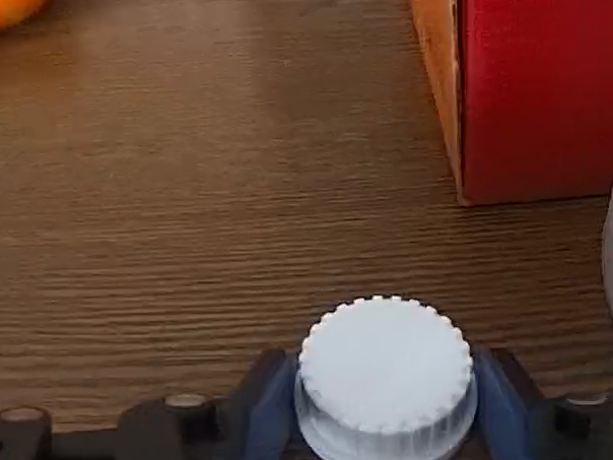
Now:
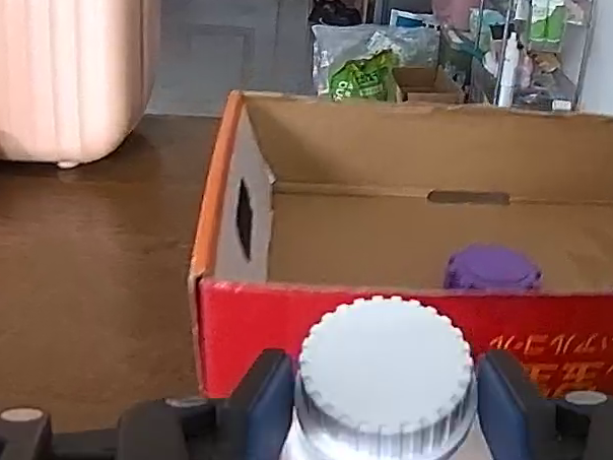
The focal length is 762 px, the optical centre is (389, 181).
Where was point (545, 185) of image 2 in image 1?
out of view
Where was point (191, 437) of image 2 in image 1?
on the gripper
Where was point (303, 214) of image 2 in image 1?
out of view
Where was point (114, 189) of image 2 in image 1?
out of view
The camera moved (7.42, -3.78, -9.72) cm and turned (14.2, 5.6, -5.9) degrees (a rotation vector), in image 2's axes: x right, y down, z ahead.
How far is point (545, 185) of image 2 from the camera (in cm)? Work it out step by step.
In image 1: out of view, so can't triangulate
Depth by eye ≈ 53.4 cm
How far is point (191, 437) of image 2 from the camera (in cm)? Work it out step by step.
In image 1: it moves with the camera, so can't triangulate
Depth by eye ≈ 9.8 cm
